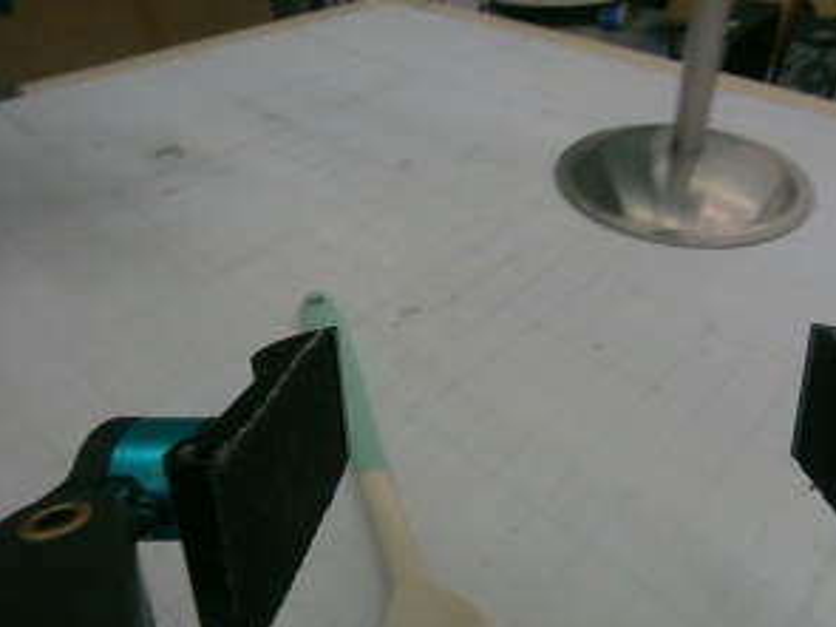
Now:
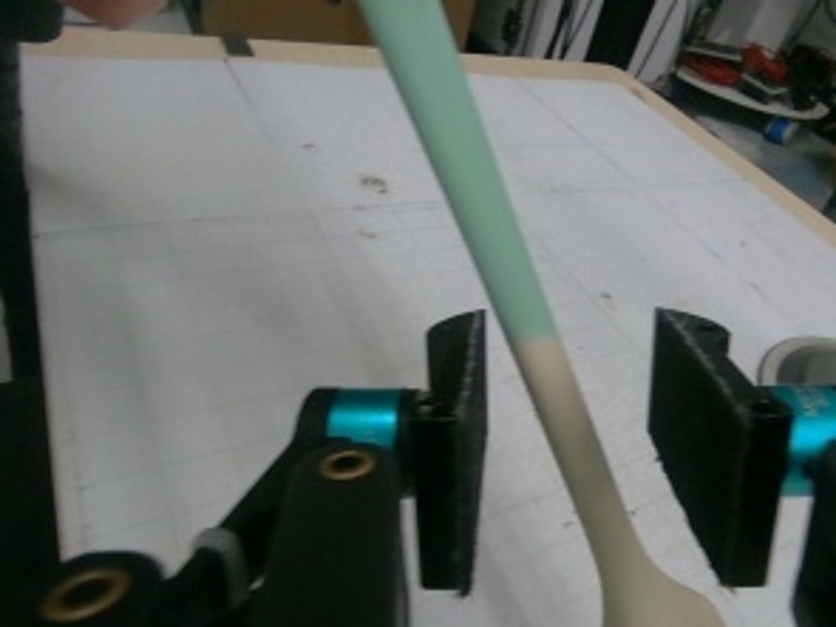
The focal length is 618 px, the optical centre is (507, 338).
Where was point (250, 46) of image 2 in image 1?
[21, 89]
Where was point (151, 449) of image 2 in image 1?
[8, 398]
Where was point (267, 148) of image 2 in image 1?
[57, 159]
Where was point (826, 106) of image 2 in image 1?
out of view
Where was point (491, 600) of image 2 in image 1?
hidden
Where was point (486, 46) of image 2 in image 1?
hidden
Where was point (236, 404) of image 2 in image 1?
[78, 344]
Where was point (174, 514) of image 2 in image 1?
[42, 432]
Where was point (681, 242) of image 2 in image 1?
[471, 102]
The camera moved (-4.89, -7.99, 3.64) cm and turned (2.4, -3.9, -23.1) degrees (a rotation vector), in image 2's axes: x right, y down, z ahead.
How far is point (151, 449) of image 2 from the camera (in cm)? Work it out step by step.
In image 1: (8, 398)
Lens distortion: small
With the camera's turn undone = (8, 398) rotated by (-2.4, 3.9, 23.1) degrees = (84, 237)
Parallax in y = 237 - 449 = -212 px
Pixels from centre = 237 - 338 = -101 px
Depth = (focal length · move down - pixels from centre · move ahead) / parallax = (618 · (-7.99) - (-101) · 3.64) / (-212) = (-4937.82 - (-367.64)) / (-212) = -4570.18 / (-212) = 21.6 cm
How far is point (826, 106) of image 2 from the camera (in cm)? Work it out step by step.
In image 1: out of view, so can't triangulate
Depth ≈ 306.1 cm
